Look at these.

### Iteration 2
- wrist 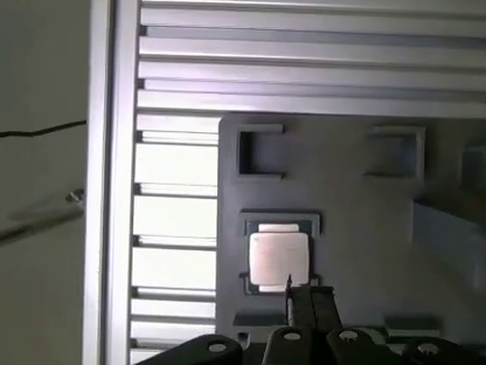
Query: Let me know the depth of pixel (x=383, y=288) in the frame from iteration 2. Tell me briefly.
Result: About 33.9 centimeters.
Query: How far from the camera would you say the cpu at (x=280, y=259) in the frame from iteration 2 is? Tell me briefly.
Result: Close to 32.8 centimeters.

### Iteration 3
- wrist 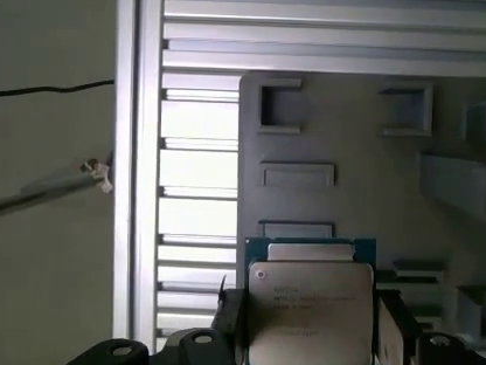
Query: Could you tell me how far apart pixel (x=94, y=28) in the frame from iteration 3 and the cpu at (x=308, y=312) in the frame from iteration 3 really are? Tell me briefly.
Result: Close to 122.4 centimeters.
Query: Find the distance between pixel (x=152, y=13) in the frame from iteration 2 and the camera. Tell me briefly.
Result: Depth: 34.6 centimeters.

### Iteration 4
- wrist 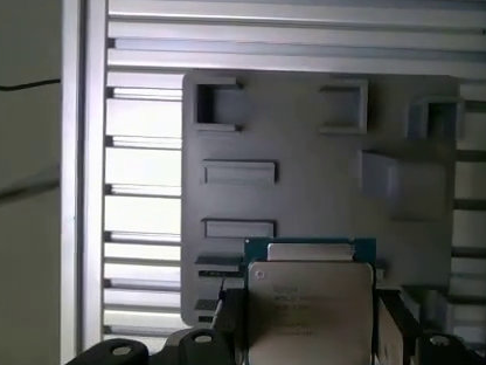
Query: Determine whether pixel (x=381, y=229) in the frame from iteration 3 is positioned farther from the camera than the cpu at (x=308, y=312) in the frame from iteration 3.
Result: Yes.

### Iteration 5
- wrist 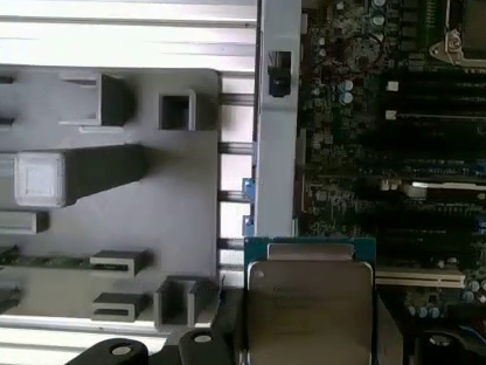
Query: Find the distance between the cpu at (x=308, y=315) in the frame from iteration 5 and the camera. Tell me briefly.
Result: That's 15.8 centimeters.
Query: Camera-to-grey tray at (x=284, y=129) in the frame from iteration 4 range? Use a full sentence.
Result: The camera is 36.3 centimeters from the grey tray at (x=284, y=129) in the frame from iteration 4.

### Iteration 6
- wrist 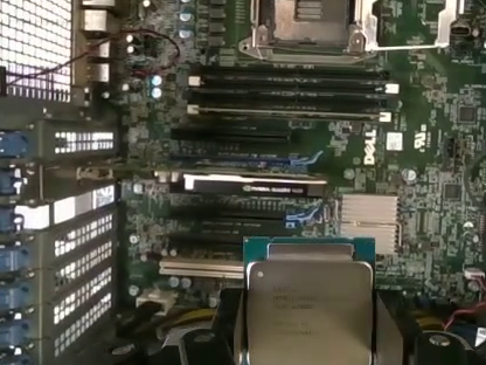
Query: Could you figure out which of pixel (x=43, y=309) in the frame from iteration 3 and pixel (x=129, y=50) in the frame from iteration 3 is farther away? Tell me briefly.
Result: Probably pixel (x=43, y=309) in the frame from iteration 3.
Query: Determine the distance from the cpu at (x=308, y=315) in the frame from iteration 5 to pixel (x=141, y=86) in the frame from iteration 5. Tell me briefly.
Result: 26.9 centimeters
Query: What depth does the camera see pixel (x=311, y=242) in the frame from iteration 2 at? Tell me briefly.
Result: Somewhere near 34.1 centimeters.
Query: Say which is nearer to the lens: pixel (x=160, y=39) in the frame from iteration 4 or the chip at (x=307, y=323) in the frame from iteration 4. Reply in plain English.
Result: Going with the chip at (x=307, y=323) in the frame from iteration 4.
